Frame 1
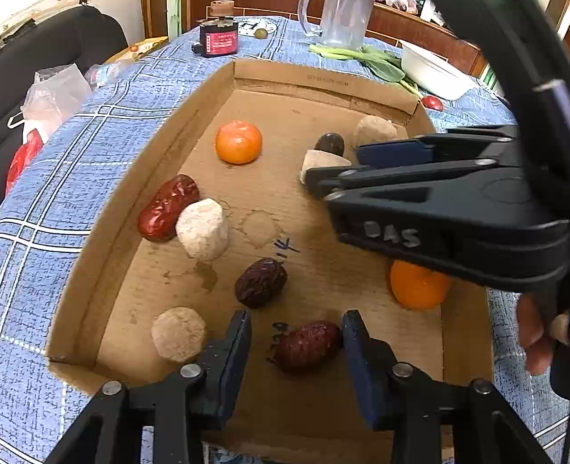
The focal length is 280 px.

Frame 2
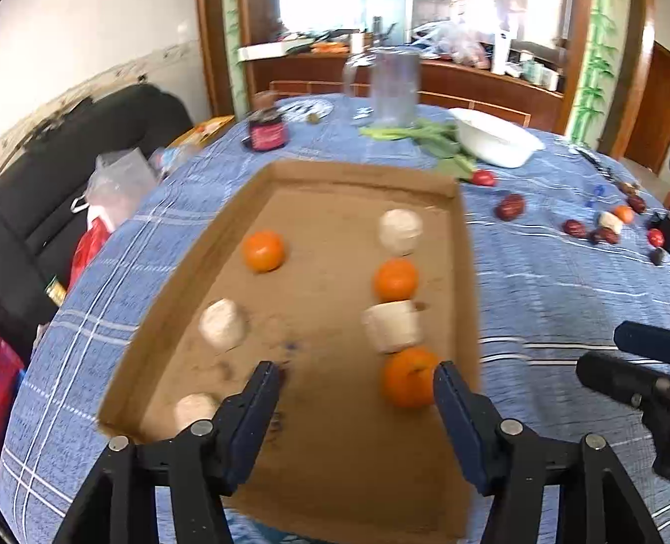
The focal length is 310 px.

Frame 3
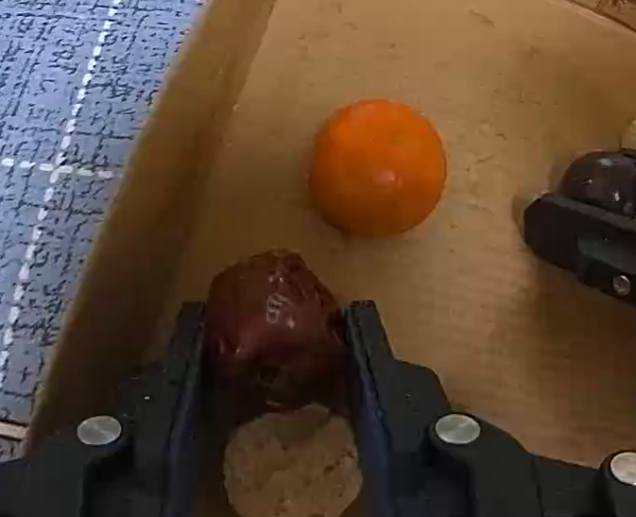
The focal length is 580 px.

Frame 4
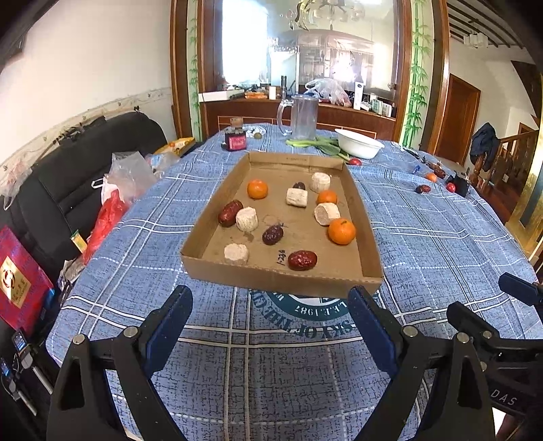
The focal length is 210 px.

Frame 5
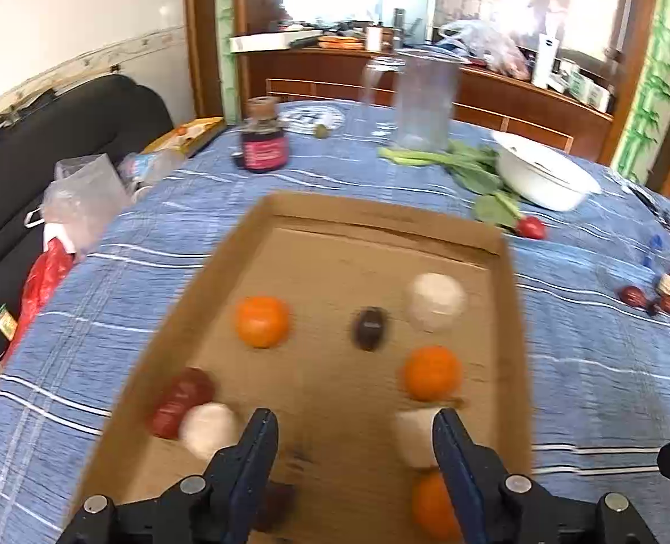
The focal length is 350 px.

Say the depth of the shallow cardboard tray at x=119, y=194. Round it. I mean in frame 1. 13 centimetres
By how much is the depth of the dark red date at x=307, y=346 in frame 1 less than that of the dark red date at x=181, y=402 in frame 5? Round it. 5 centimetres
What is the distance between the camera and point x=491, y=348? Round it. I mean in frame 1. 10 centimetres
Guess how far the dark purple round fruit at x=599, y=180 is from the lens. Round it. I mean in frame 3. 15 centimetres
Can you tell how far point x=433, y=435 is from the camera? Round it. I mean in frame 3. 8 centimetres
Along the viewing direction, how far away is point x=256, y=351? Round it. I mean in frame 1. 12 centimetres
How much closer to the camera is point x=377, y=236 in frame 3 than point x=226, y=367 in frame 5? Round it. 6 centimetres
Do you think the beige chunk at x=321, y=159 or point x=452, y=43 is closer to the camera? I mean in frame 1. The beige chunk at x=321, y=159
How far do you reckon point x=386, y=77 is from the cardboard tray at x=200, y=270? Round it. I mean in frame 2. 38 centimetres
